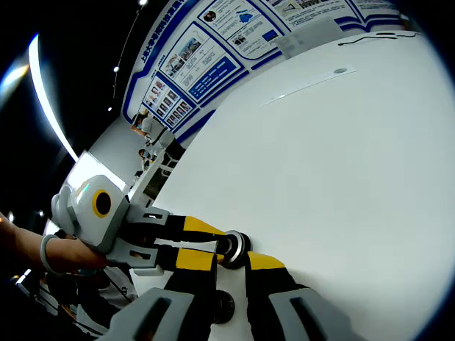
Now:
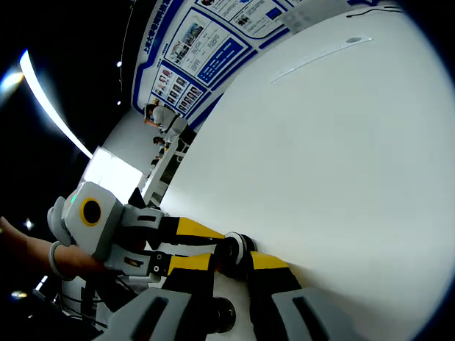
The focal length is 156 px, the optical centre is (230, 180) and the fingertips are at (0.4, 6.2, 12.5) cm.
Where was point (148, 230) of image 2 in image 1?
[154, 226]
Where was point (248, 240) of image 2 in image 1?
[246, 238]
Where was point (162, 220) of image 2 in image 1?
[169, 218]
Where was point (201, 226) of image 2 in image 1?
[205, 224]
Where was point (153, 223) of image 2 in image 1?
[160, 220]
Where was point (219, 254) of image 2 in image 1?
[219, 249]
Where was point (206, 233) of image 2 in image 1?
[210, 230]
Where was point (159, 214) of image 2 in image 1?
[165, 212]
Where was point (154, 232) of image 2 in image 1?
[161, 228]
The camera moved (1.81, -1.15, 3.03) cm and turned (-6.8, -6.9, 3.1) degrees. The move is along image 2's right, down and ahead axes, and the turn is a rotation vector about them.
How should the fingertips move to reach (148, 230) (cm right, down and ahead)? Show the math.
In image 1: (154, 226)
Lens distortion: too large to triangulate
Estimated depth ≈ 14.0 cm
Right of the camera ≈ -8.6 cm
Down from the camera ≈ 5.2 cm
From the fingertips = (right, down, depth) - fingertips = (-8.6, 5.2, 14.0) - (0.4, 6.2, 12.5) = (-9.0, -1.0, 1.5) cm
Between the fingers? no
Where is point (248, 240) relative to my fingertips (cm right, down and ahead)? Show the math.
In image 1: (246, 238)
Lens distortion: small
With the camera's turn undone = (246, 238) rotated by (6.8, 6.9, -3.1) degrees = (267, 217)
Shift in y = 217 - 240 = -23 px
Pixels from centre = 217 - 180 = 37 px
Depth = (focal length × move down - pixels from centre × move ahead) / shift = (156 × (-1.15) - 37 × 3.03) / (-23) = (-179.4 - 112.11) / (-23) = -291.51 / (-23) = 12.7 cm
Right of the camera ≈ 1.6 cm
Down from the camera ≈ 5.2 cm
From the fingertips = (right, down, depth) - fingertips = (1.6, 5.2, 12.7) - (0.4, 6.2, 12.5) = (1.2, -1.0, 0.2) cm
Between the fingers? yes
